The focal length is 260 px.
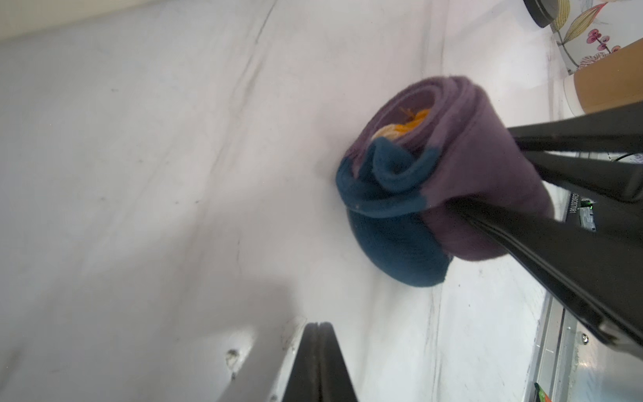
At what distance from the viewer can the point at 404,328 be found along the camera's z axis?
14.3 centimetres

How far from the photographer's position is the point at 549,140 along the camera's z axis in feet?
0.332

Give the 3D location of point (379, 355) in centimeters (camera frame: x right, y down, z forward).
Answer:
(2.8, 7.0, 13.1)

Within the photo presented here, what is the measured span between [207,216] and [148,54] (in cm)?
5.6

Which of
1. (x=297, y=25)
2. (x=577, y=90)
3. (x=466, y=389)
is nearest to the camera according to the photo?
(x=297, y=25)

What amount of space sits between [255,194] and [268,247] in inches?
0.80

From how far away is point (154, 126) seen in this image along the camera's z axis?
87 mm

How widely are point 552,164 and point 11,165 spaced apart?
19.5cm

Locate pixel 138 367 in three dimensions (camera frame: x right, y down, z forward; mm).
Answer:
(-54, 46, 79)

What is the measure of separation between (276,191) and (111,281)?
0.059 m

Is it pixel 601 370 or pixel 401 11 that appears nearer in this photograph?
pixel 401 11

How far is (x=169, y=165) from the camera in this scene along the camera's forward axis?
8.9 cm

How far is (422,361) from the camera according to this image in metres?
0.148

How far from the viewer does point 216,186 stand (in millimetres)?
97

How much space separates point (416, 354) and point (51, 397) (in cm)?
14.6

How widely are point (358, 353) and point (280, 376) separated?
0.039 m

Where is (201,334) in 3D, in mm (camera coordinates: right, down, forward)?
(-40, 42, 90)

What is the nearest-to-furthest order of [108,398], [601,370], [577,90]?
[108,398] < [601,370] < [577,90]

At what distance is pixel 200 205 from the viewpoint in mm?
93

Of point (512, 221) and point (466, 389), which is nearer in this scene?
point (512, 221)

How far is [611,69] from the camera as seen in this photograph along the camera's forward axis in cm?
36.3

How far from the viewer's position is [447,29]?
0.217 m

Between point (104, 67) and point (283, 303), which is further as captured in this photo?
point (283, 303)
